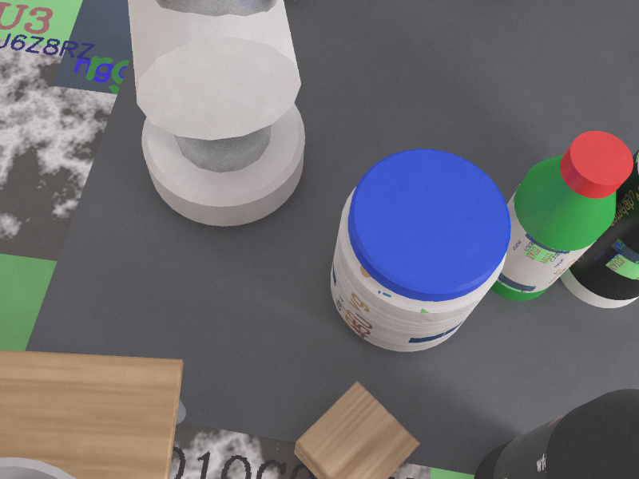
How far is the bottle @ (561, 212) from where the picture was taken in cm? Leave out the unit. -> 34.0
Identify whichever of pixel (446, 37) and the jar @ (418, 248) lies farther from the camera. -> pixel (446, 37)
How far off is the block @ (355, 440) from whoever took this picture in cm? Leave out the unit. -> 34.6
